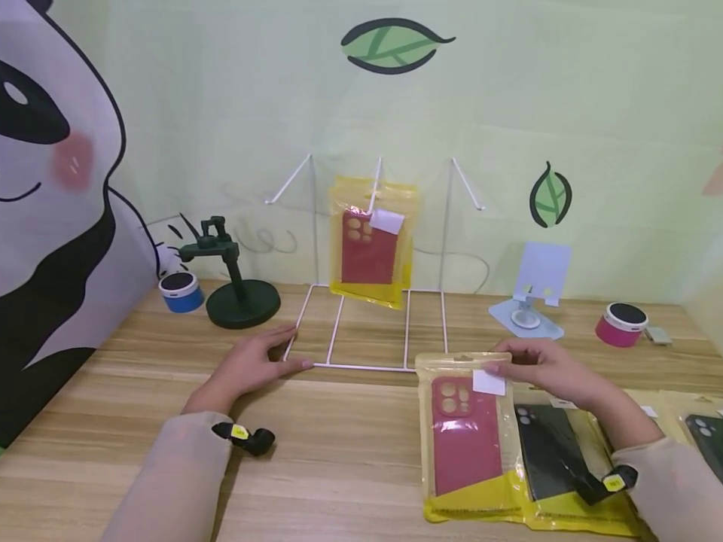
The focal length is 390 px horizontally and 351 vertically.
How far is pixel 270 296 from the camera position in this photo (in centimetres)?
71.3

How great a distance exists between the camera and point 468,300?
733 millimetres

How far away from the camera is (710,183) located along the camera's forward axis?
0.54m

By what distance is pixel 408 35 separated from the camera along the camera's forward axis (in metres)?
0.48

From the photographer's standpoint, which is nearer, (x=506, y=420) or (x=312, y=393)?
(x=506, y=420)

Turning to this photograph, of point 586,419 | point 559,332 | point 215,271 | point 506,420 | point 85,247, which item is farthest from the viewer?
point 215,271

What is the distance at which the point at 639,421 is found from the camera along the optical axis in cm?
38.6

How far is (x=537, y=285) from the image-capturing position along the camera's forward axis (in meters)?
0.62

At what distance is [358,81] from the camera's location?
0.53m

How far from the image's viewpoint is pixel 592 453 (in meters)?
0.47

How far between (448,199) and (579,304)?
0.34 metres

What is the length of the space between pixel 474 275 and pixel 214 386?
47.8 cm

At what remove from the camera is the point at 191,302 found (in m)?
0.71

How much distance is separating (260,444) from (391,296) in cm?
27.3

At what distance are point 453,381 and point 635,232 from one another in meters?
0.42

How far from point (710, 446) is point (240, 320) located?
2.290 feet

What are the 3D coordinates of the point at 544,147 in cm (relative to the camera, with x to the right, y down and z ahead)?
(26.6, -20.0, 55.3)

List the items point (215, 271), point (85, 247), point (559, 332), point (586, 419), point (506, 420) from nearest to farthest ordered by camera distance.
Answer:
1. point (506, 420)
2. point (586, 419)
3. point (85, 247)
4. point (559, 332)
5. point (215, 271)

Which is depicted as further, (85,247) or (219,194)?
(219,194)

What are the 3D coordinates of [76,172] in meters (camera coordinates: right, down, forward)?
(-0.378, -0.146, 0.541)

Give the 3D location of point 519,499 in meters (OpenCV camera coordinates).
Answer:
(0.175, 0.282, 0.424)

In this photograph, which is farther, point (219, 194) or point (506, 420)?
point (219, 194)

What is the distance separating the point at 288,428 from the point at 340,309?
0.26m
